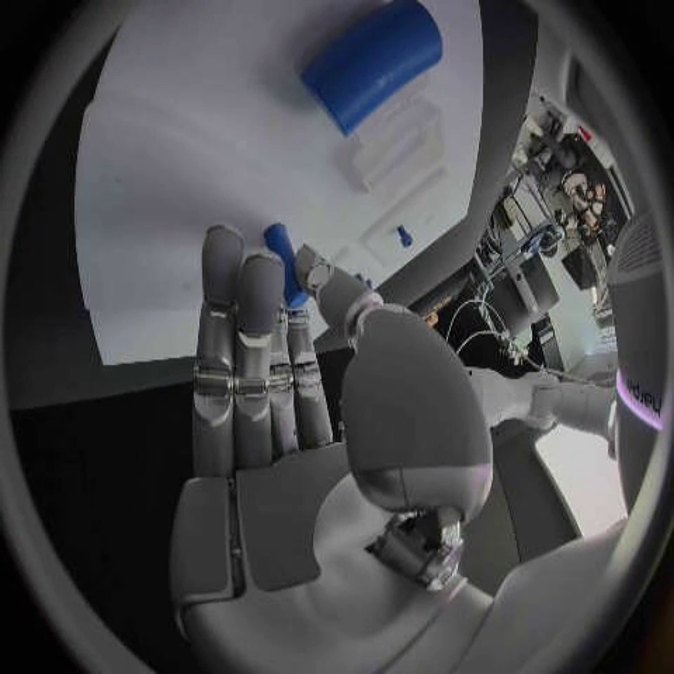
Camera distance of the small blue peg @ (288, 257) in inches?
4.4in
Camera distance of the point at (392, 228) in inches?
7.7in
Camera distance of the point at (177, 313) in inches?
5.4in
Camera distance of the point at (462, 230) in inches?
12.4in
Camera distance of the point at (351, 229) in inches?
6.9in
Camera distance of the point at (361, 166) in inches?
4.6in
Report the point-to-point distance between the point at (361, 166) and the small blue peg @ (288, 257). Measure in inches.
3.1in
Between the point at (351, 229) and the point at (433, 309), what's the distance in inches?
61.7in
